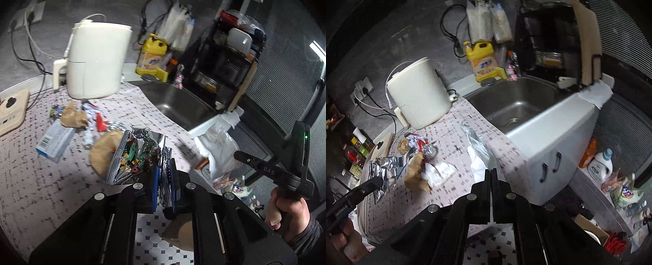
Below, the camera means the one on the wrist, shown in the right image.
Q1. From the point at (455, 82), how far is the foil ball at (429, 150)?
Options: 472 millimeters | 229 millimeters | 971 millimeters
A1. 472 millimeters

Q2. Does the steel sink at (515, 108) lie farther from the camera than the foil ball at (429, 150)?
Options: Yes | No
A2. Yes

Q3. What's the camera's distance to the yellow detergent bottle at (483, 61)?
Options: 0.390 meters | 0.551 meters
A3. 0.551 meters

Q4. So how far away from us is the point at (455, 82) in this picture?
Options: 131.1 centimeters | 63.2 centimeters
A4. 63.2 centimeters

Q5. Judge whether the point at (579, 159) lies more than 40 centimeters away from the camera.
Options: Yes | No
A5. Yes

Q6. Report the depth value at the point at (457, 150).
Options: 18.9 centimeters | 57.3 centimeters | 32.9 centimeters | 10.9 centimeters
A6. 32.9 centimeters

